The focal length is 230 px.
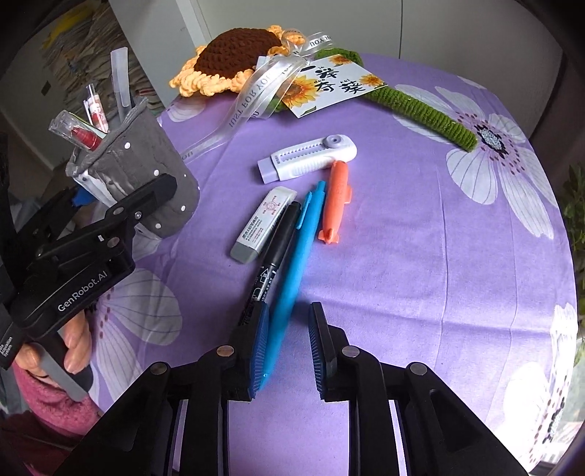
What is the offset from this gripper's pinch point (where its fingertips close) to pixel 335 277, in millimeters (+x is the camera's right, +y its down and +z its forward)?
(26, -20, 6)

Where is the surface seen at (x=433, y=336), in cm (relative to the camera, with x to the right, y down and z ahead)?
(8.7, 5.2, 11.0)

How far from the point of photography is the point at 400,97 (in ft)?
0.56

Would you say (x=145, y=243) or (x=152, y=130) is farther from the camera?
(x=145, y=243)

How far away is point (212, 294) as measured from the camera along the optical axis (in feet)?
0.47

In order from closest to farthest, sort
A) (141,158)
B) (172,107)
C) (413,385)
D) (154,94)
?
(413,385) < (141,158) < (172,107) < (154,94)

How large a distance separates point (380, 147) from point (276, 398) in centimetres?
20.8

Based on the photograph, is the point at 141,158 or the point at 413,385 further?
the point at 141,158

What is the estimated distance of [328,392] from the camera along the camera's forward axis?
0.07 m

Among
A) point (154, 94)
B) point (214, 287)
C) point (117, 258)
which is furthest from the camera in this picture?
point (154, 94)

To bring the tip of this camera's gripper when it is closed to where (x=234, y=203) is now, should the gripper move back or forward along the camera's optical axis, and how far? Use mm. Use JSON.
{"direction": "forward", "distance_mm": 40}

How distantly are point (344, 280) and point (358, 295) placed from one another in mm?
12

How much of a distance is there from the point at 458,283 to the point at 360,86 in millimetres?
203

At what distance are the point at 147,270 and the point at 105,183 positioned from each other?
0.08 m

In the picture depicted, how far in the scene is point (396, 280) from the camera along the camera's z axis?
12.8cm

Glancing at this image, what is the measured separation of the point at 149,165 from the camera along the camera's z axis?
114 millimetres

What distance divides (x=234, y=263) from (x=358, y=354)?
10.1 centimetres

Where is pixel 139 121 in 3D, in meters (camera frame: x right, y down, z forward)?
(-0.089, -0.075, 0.094)

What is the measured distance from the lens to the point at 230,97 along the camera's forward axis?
9.80 inches

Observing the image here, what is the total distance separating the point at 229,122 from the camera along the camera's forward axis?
0.20 metres

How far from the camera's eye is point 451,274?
0.12m

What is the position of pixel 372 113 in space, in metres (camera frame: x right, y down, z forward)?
(0.086, -0.144, 0.195)

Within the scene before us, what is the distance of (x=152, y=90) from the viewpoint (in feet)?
2.04

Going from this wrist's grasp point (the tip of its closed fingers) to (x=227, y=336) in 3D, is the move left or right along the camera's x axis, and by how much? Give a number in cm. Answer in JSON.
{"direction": "left", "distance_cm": 4.1}

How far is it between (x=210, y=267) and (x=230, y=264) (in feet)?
0.05

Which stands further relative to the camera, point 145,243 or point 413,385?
point 145,243

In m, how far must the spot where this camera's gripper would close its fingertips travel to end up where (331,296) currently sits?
0.03
